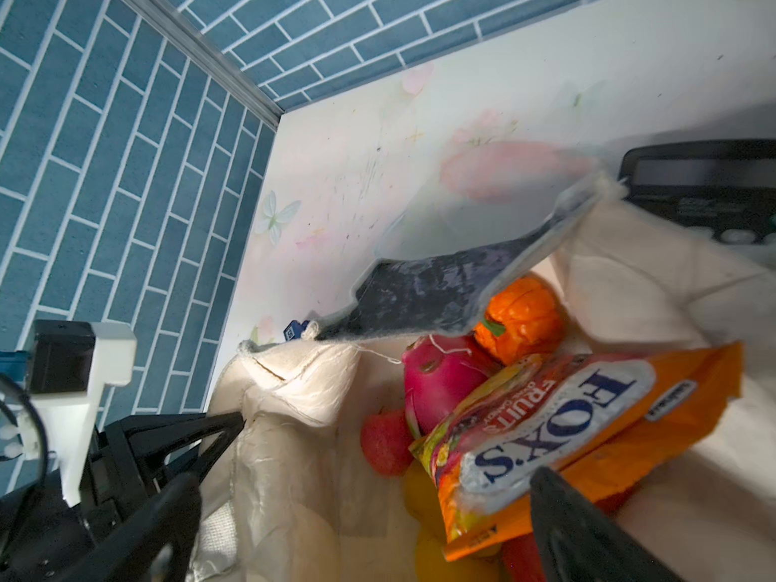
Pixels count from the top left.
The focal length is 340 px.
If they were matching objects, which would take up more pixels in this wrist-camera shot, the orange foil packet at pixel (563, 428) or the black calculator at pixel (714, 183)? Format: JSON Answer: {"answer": "the orange foil packet"}
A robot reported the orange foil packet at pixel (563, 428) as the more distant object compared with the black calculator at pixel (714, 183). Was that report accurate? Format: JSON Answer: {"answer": "no"}
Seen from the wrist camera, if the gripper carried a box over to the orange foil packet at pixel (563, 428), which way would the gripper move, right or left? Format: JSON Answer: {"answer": "right"}
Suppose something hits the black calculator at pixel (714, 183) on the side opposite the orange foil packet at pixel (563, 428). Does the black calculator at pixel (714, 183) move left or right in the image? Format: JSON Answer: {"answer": "left"}
